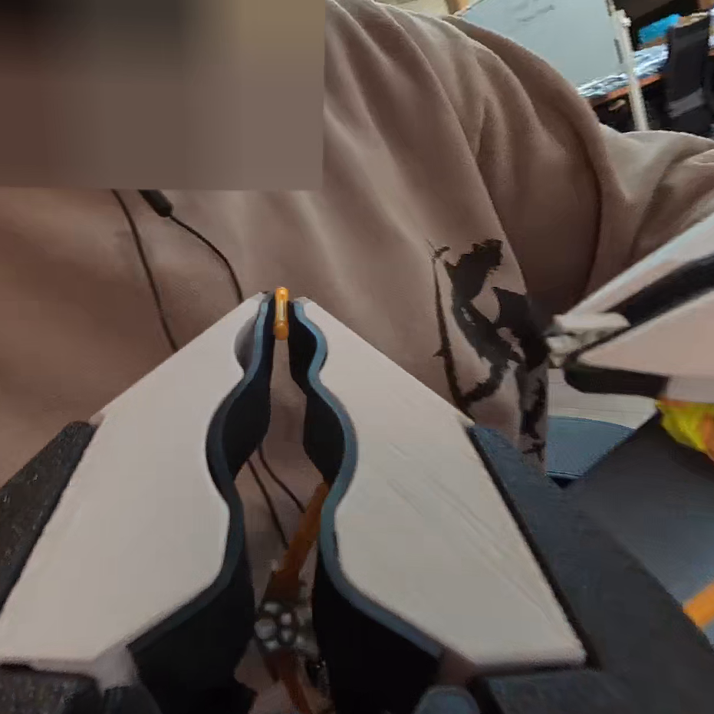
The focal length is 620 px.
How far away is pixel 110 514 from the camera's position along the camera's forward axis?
0.252 feet

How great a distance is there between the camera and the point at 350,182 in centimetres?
29.8

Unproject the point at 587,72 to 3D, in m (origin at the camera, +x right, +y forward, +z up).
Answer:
(1.028, 3.018, 1.306)

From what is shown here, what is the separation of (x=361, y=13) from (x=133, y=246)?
208 mm

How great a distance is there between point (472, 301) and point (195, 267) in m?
0.150

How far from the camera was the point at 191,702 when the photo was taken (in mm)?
71

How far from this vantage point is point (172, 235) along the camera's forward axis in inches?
9.54

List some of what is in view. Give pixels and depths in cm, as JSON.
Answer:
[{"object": "orange rod", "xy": [281, 320], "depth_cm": 13.2}]

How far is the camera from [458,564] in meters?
0.075

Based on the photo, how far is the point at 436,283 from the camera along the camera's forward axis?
307 mm

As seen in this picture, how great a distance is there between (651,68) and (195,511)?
3878mm

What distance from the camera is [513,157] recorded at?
14.64 inches

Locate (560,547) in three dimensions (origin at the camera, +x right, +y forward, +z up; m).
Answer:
(0.024, 0.080, -0.024)

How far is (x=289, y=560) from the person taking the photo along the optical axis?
0.219m
